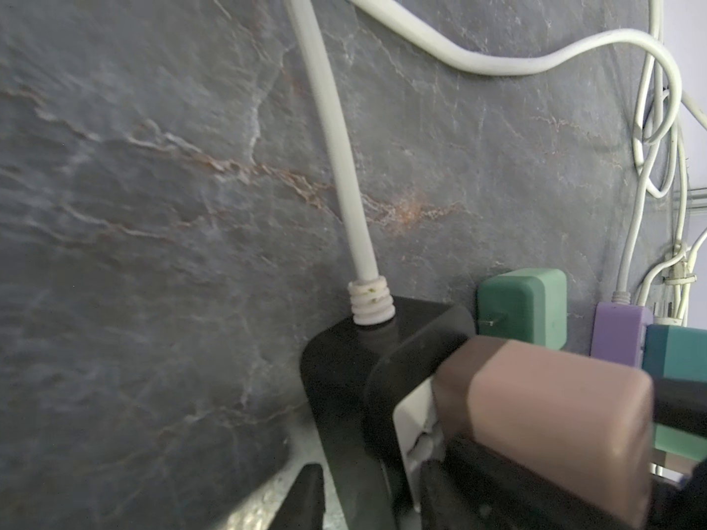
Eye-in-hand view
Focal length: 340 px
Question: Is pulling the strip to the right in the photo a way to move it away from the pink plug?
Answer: No.

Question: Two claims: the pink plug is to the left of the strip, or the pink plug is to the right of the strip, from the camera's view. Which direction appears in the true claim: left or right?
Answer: Right.

